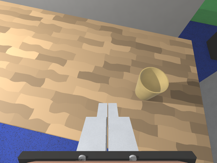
depth to the cup at (151,83):
17.4 inches
the spot at pixel (202,128) distance from viewpoint:
16.0 inches
depth excess of the spot at pixel (186,50) over the spot at pixel (168,96):
4.9 inches
nearer the camera, the spot at pixel (81,44) or the spot at pixel (210,24):
The spot at pixel (81,44)
the spot at pixel (58,95) camera range:
16.6 inches
the spot at pixel (55,0) camera depth:
29.7 inches
direct distance the cup at (151,83)–the spot at pixel (55,0):
30.2 inches
the spot at pixel (210,24) / the spot at pixel (58,95) distance:
88.4 inches
